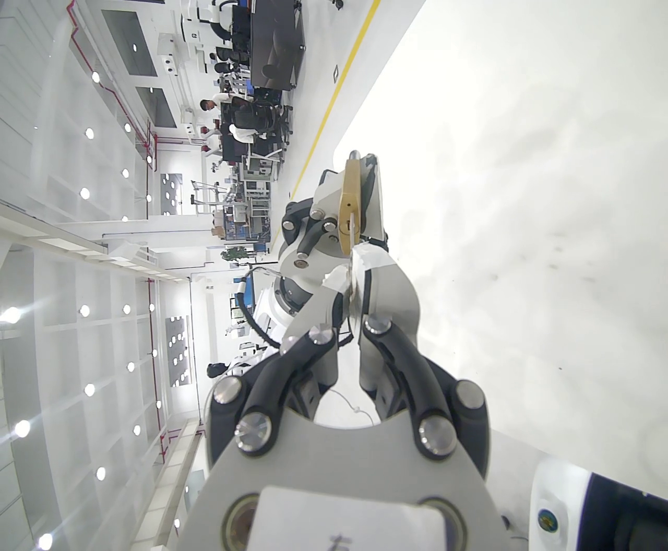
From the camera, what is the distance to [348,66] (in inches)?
80.78

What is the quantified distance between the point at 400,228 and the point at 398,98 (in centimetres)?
22.1

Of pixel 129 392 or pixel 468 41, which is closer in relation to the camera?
pixel 468 41

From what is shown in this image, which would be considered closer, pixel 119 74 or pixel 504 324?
pixel 504 324

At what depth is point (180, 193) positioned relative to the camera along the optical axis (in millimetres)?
6144

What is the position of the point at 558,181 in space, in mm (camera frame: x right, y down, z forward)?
(199, -73, 221)

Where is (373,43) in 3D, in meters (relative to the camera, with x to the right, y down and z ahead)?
(0.226, -1.508, 1.670)

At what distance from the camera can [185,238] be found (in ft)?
16.909

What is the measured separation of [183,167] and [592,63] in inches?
302.07

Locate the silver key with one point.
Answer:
[357,285]

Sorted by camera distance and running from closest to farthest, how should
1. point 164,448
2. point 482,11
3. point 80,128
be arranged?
point 482,11
point 80,128
point 164,448

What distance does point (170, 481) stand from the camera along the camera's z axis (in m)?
4.928

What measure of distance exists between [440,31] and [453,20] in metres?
0.024

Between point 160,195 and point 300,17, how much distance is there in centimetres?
508.9

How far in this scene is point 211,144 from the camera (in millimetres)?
5295

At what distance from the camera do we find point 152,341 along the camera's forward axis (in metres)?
5.902

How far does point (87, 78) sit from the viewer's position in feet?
12.738

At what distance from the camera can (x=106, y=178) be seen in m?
4.576
